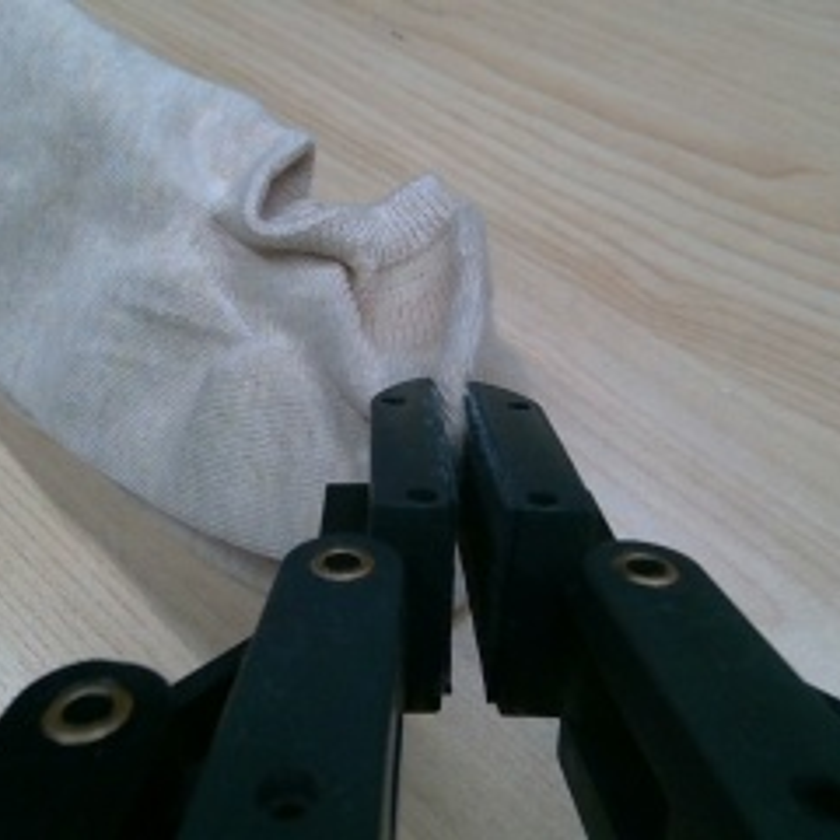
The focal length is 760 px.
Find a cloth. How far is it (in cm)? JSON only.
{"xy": [190, 309], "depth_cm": 13.6}
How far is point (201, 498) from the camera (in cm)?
12.0
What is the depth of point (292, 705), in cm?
5.4
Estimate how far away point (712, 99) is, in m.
0.233
